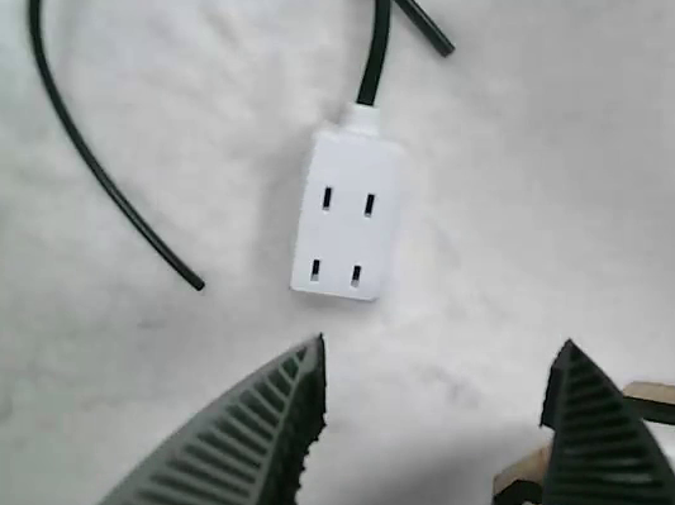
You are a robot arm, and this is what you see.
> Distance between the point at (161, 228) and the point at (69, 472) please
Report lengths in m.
Around 0.113 m.
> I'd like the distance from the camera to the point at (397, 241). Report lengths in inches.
Its depth is about 6.8 in.
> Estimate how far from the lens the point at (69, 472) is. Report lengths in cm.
Approximately 22.1 cm.
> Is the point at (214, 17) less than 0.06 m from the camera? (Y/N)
N
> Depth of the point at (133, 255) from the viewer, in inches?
Approximately 7.0 in.
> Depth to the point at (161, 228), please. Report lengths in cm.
17.3 cm, roughly.
